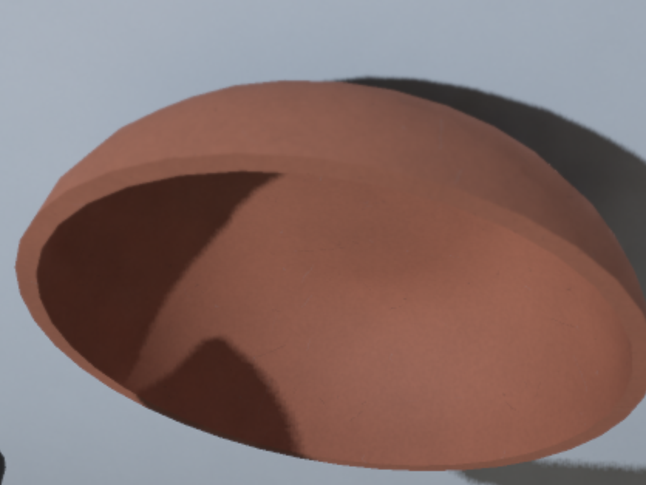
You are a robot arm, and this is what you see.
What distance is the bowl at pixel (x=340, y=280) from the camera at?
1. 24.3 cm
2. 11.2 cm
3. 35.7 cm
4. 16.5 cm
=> 4. 16.5 cm
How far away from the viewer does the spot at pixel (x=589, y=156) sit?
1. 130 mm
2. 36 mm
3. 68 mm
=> 1. 130 mm
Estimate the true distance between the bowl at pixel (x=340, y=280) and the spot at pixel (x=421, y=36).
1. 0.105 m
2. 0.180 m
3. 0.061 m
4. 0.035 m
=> 3. 0.061 m
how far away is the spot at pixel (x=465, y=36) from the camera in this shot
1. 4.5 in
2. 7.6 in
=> 1. 4.5 in
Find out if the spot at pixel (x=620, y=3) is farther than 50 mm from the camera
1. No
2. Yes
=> 2. Yes
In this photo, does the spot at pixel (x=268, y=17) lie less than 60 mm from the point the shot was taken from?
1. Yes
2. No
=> 2. No
